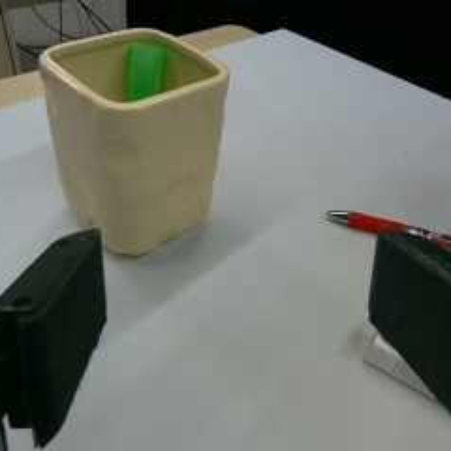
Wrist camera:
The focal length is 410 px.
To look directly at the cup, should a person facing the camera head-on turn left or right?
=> Right
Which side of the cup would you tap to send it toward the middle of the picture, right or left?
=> Left
